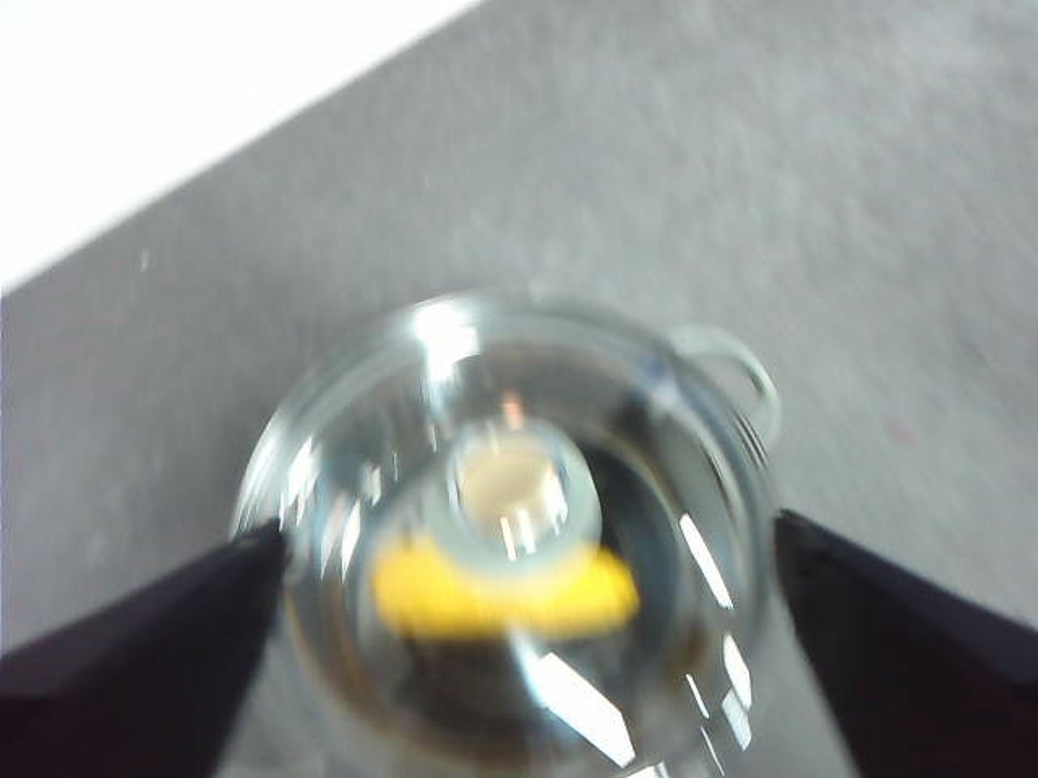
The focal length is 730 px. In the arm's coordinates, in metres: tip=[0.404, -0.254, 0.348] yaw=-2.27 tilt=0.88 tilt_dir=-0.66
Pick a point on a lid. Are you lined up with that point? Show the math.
Lid: pixel (516, 495)
Spot straight below the gripper: (555, 718)
Error right in the image ~ -0.013 m
Error up in the image ~ 0.068 m
Image right, in the arm's axes = (cos(yaw), sin(yaw)) = (cos(-2.27), sin(-2.27)) = (-0.644, -0.765)
Image up, in the arm's axes = (-sin(yaw), cos(yaw)) = (0.765, -0.644)
Move = error right * image right + error up * image up = -0.013 * (-0.644, -0.765) + 0.068 * (0.765, -0.644) = (0.060, -0.034) m
Goal = tip + move = (0.404, -0.254) + (0.060, -0.034) = (0.464, -0.288) m
Length of the move = sqrt(0.060**2 + (-0.034)**2) = 0.069 m
Lined up (within 0.02 m)? 0.069 >= 0.02, so no
